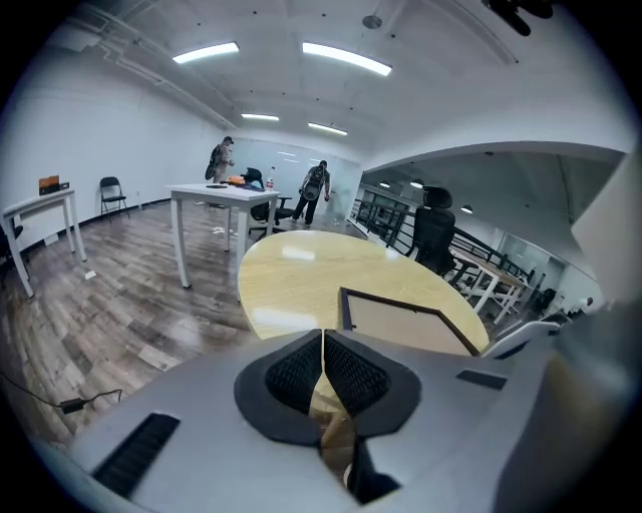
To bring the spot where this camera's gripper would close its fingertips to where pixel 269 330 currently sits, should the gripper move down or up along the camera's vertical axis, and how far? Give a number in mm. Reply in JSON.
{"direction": "down", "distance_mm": 32}

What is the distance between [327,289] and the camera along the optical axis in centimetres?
26.5

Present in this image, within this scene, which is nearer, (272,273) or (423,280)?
(272,273)

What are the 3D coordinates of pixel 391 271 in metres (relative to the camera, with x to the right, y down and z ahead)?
(0.197, 0.043, 0.412)

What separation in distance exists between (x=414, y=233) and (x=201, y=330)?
1.929 m

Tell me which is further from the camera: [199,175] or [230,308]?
[199,175]

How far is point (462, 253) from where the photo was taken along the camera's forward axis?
1.681 metres

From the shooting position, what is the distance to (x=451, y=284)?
3.497 feet

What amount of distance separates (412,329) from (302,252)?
0.935ft

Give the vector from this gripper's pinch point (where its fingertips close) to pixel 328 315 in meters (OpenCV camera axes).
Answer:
(0.000, 0.030, 0.096)

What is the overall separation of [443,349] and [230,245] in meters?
2.183

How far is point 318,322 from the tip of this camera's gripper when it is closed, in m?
0.088

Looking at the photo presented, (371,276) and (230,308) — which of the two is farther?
(230,308)

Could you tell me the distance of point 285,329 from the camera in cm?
16.7

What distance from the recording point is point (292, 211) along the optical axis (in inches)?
92.80

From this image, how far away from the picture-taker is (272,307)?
0.192 meters

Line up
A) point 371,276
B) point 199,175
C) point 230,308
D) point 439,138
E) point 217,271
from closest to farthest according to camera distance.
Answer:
point 371,276 < point 230,308 < point 217,271 < point 439,138 < point 199,175

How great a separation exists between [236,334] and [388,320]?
0.978 meters

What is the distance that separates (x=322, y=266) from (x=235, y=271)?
1.385 metres

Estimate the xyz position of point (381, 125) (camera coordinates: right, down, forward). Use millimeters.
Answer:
(1917, -4275, 3873)

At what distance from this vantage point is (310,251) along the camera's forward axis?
0.393 meters

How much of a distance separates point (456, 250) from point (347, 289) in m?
2.384

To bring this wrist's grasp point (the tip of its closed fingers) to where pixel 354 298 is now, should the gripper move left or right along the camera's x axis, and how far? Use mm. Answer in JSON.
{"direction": "right", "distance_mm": 45}

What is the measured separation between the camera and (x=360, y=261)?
424 mm

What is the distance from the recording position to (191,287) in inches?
39.88

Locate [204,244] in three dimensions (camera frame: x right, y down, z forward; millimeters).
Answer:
(-1519, -144, 1655)

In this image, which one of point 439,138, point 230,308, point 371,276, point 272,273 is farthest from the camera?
point 439,138
